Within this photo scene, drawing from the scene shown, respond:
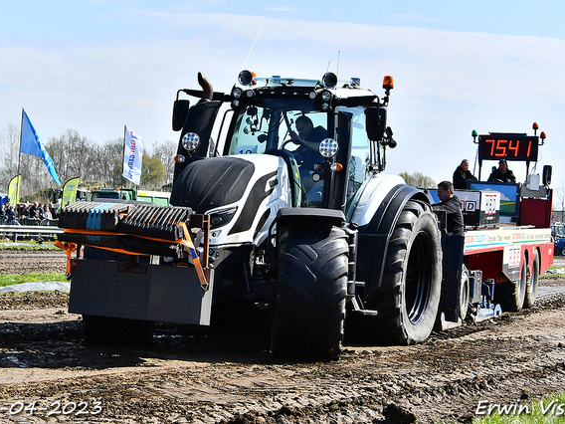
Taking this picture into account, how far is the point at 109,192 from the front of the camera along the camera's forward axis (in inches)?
1329

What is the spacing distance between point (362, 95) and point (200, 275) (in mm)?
3194

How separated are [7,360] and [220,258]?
203cm

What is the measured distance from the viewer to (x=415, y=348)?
24.3ft

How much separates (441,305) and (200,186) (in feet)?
13.5

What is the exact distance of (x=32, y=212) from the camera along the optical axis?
101ft

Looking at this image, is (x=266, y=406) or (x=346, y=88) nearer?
(x=266, y=406)

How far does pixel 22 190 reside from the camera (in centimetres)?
7479

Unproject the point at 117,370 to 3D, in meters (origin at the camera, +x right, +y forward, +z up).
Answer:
(-1.36, 5.60, -1.31)

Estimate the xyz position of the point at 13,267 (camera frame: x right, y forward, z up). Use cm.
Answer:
(-647, 1632, -133)

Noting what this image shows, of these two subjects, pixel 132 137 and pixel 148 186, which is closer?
pixel 132 137

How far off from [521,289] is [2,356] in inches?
374

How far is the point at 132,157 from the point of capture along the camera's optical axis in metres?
28.2

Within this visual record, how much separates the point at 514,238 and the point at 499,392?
6.72 metres

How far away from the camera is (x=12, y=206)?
29216 millimetres

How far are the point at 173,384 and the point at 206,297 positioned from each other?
3.33 ft

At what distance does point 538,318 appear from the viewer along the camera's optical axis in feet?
36.8

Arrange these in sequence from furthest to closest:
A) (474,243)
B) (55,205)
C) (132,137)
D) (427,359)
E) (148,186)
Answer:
(148,186) → (55,205) → (132,137) → (474,243) → (427,359)

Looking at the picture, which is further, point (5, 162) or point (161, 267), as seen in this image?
point (5, 162)

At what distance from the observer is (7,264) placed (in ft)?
55.6

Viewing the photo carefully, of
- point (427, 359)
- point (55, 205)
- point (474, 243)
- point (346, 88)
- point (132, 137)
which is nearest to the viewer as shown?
point (427, 359)

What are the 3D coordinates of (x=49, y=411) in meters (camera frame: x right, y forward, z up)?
(-1.45, 4.23, -1.24)

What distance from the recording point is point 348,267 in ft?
21.4
